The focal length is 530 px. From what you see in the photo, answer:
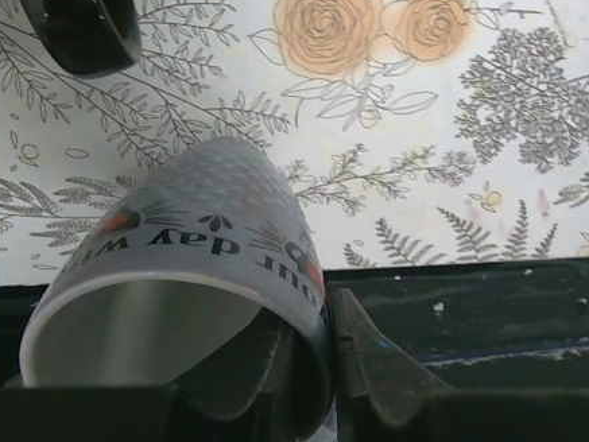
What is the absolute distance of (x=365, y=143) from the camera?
0.735 feet

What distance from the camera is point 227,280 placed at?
0.324ft

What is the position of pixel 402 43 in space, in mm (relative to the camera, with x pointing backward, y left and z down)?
(-204, -42, -68)

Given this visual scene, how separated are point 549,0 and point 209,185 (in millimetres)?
160

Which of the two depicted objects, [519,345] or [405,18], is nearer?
[405,18]

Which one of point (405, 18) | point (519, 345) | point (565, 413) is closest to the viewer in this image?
point (565, 413)

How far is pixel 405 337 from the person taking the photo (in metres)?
0.292

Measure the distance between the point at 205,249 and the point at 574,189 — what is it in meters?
0.217

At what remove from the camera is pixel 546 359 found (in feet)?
1.054

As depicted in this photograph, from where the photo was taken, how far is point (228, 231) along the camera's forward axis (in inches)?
4.44

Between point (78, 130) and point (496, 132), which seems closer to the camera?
point (78, 130)

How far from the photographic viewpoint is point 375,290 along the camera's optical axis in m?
0.271

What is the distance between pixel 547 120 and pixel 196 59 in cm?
15.4

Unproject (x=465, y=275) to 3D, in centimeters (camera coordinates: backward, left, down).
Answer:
(-27.5, -9.1, 2.9)

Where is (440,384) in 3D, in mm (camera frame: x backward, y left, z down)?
(-78, -22, 25)

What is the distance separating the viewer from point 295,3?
19.0 cm

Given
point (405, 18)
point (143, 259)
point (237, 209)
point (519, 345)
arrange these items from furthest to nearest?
1. point (519, 345)
2. point (405, 18)
3. point (237, 209)
4. point (143, 259)

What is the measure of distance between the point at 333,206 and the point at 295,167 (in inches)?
1.06

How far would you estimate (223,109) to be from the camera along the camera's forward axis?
20.7 cm

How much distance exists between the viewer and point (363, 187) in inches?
9.27

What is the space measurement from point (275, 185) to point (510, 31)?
4.80 inches

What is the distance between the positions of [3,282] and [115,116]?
0.304ft
